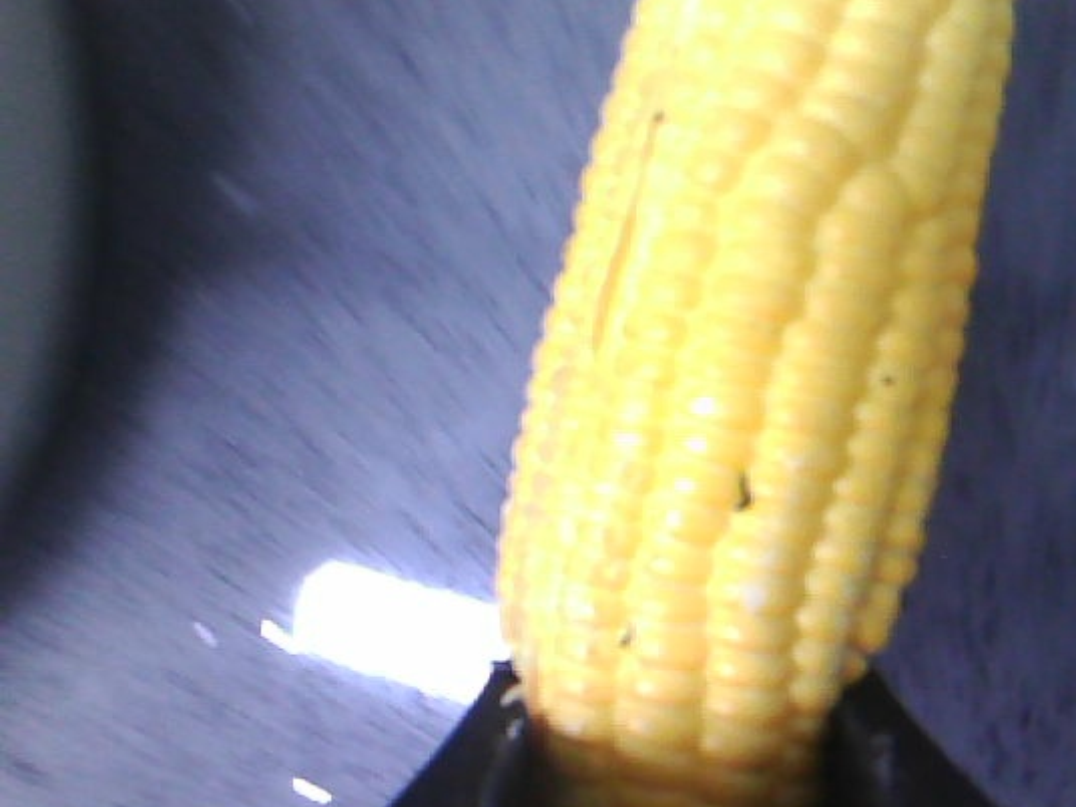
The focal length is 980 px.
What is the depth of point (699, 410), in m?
0.089
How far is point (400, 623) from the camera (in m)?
0.208
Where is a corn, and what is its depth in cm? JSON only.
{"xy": [737, 416], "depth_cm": 8.9}
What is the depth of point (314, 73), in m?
0.216
